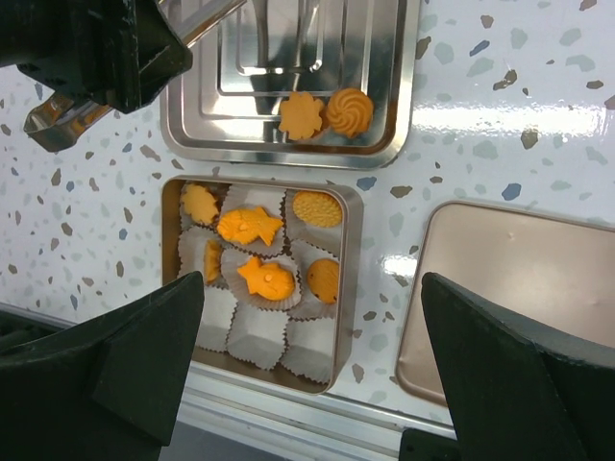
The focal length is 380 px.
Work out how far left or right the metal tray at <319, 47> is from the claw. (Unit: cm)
right: 0.5 centimetres
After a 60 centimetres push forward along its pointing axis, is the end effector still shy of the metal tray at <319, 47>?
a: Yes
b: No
b: No
